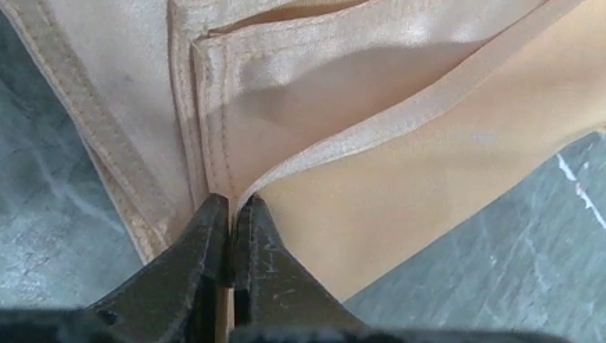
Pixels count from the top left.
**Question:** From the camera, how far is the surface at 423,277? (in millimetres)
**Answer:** 236 mm

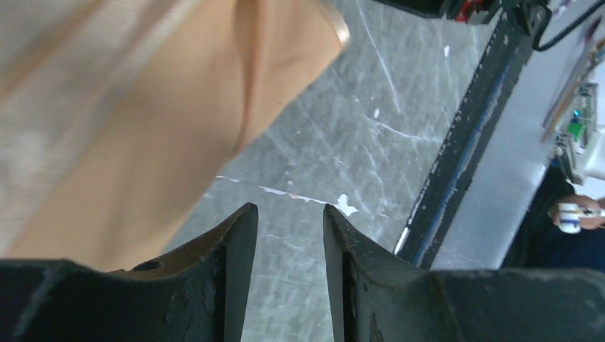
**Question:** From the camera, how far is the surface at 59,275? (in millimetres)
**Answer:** 33 mm

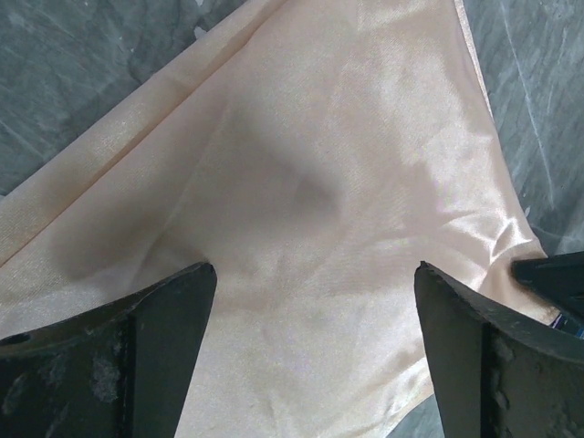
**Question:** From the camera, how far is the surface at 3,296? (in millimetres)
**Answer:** 128 mm

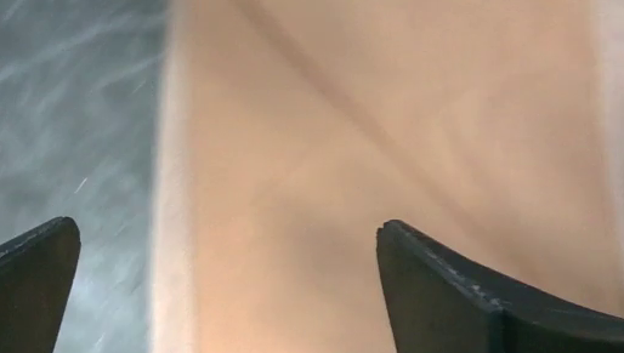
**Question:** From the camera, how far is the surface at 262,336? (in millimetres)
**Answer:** 257 mm

